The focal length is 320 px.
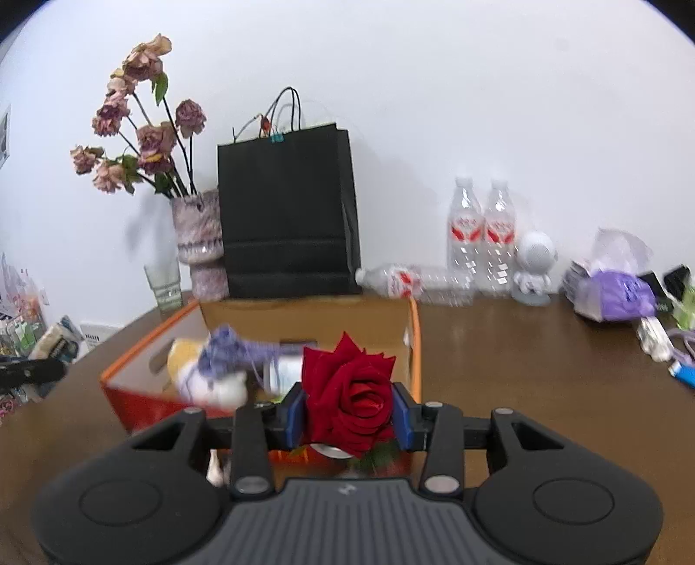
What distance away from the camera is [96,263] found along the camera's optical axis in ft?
2.89

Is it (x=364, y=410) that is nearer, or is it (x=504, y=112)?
(x=364, y=410)

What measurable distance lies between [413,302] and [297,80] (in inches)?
20.76

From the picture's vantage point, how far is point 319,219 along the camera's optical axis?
1.781 feet

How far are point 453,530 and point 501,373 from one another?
373 millimetres

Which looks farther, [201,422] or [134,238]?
[134,238]

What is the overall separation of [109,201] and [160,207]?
0.26 m

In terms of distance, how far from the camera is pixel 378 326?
1.455 feet

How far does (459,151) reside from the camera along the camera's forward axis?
541mm

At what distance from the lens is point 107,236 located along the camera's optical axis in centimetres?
82.1

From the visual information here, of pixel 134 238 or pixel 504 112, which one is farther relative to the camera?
pixel 134 238

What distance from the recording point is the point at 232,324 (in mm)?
481

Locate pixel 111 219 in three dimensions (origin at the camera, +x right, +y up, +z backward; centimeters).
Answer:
(-75.7, 29.4, -79.2)

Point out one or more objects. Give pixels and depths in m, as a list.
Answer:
- plush toy [187,357]: 0.331 m
- box [414,343]: 0.315 m

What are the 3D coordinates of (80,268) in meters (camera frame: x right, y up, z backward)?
(-1.040, 0.167, -0.916)

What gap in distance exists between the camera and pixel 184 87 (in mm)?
582

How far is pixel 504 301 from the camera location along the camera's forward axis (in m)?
0.57

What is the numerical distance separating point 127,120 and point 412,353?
3.143ft
